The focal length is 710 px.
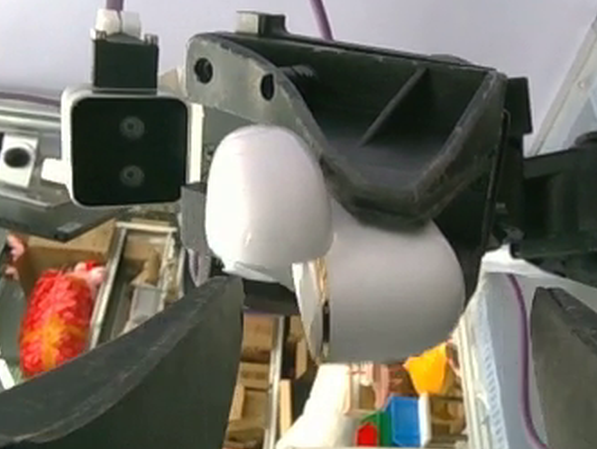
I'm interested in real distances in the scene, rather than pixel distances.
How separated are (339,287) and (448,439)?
2775mm

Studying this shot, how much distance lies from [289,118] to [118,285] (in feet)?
12.434

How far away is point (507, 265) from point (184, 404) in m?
0.368

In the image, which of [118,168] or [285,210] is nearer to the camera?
[285,210]

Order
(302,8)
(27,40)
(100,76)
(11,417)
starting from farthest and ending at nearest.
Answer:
(27,40)
(302,8)
(100,76)
(11,417)

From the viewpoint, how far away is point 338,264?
13.4 cm

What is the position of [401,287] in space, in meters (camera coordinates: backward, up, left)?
(-0.135, -0.012, -0.020)

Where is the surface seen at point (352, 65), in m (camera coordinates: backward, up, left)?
(-0.210, 0.047, -0.016)

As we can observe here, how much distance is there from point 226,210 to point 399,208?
33mm

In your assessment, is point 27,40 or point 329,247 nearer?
point 329,247

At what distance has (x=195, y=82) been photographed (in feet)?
0.751

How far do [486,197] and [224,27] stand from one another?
1.817 ft

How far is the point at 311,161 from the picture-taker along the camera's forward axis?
5.49 inches

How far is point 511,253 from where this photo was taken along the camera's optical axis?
0.416 m

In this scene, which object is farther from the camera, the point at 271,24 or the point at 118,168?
the point at 118,168

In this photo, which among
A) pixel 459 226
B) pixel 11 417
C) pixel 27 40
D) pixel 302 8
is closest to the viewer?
pixel 11 417

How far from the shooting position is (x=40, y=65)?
2.487ft

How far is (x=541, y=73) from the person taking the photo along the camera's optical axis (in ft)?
2.386

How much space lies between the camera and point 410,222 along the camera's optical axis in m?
0.138

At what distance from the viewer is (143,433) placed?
9.5cm

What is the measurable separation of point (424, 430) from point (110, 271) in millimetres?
1917

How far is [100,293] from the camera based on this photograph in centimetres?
376.1

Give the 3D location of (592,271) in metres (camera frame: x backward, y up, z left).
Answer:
(-0.400, -0.028, -0.174)
